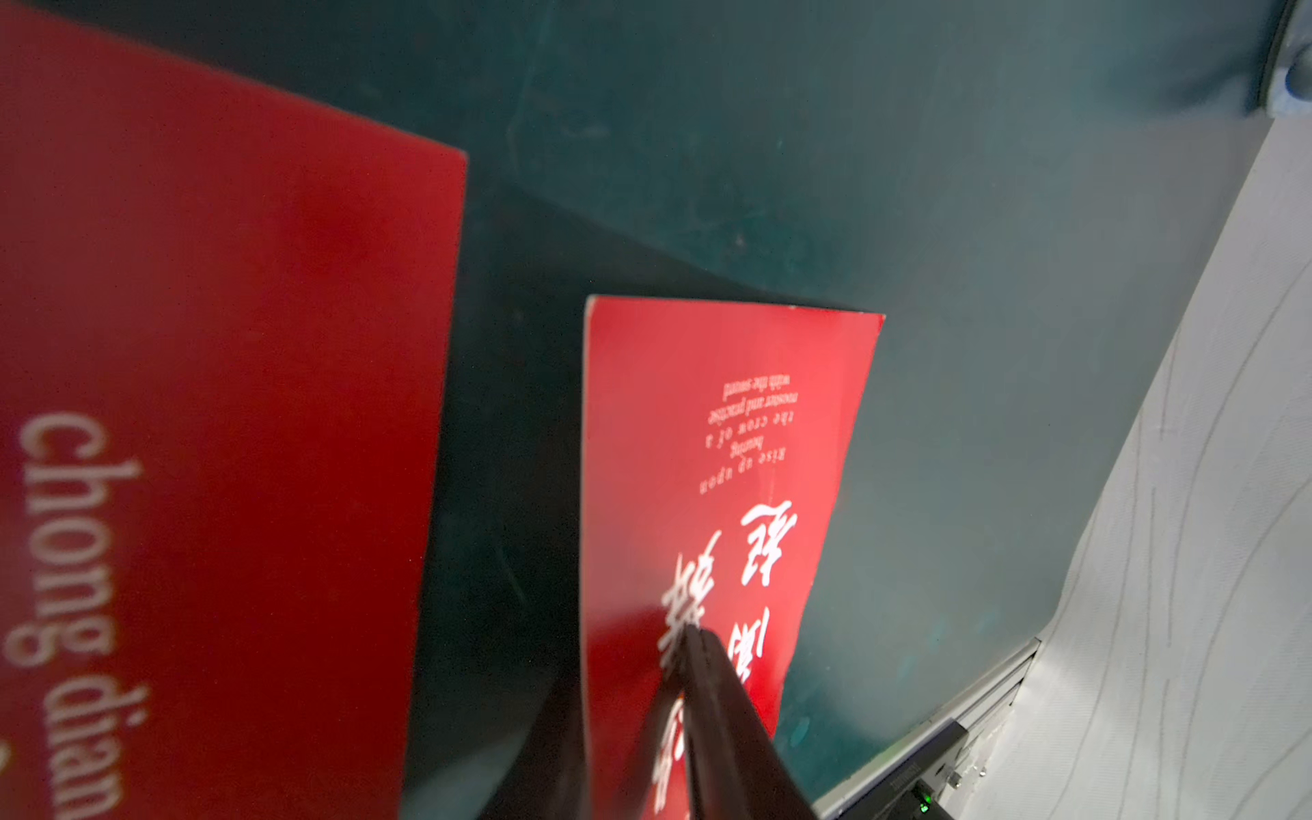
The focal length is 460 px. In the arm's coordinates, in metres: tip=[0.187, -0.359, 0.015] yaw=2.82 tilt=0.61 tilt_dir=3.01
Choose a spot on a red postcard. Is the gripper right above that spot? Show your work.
Red postcard: at (721, 388)
Spot straight below the gripper: (651, 660)
Gap right in the picture ≈ 0.019 m
Gap up in the picture ≈ 0.052 m
Picture right, in the arm's axes = (cos(yaw), sin(yaw)) = (cos(2.82), sin(2.82)) = (-0.949, 0.316)
Picture up, in the arm's axes = (-sin(yaw), cos(yaw)) = (-0.316, -0.949)
Move = gap right × picture right + gap up × picture up = 0.019 × (-0.949, 0.316) + 0.052 × (-0.316, -0.949) = (-0.034, -0.043) m
Goal = tip + move = (0.187, -0.359) + (-0.034, -0.043) = (0.153, -0.402) m
Distance to move = √((-0.034)² + (-0.043)²) = 0.055 m
Lined up (within 0.02 m)? 0.055 ≥ 0.02, so no
